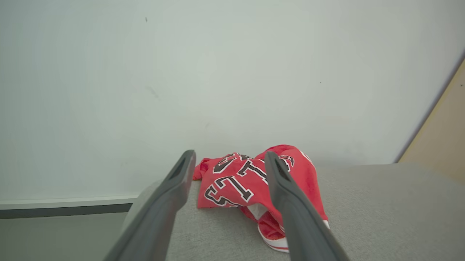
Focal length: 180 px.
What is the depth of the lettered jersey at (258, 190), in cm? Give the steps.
Actual size ≈ 11.2 cm
Endpoints: (252, 158), (269, 246)
Size in pixels = √((269 - 252)² + (246 - 158)²) = 90 px
Distance from the camera = focal length × actual size / size in pixels = 180 × 11.2 / 90 = 22.4 cm
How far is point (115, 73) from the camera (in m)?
0.420
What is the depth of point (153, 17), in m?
0.392
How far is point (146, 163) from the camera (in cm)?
56.4
